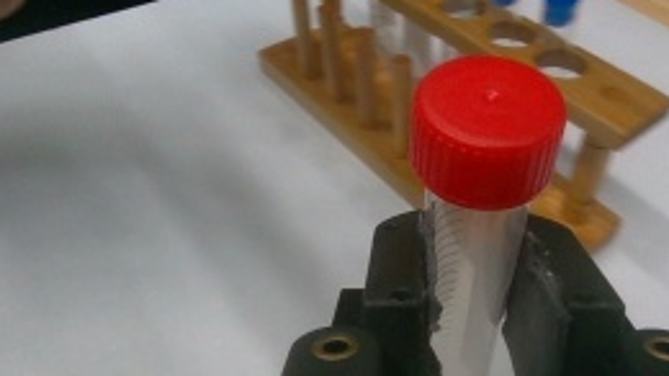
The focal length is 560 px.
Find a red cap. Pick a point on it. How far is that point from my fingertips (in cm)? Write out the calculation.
Where the fingertips would meet: pixel (457, 263), depth: about 11.2 cm
Red cap: pixel (487, 127), depth: about 5.9 cm
Forward = object depth - fingertip depth = 5.9 - 11.2 = -5.3 cm
Right of the fingertips: about -0.1 cm
Down from the fingertips: about -1.7 cm
Distance = sqrt(forward^2 + right^2 + down^2) = sqrt((-5.3)^2 + (-0.1)^2 + (-1.7)^2) = 5.6 cm
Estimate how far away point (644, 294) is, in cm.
26.3
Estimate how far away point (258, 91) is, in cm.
36.0
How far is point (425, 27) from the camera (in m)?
0.265
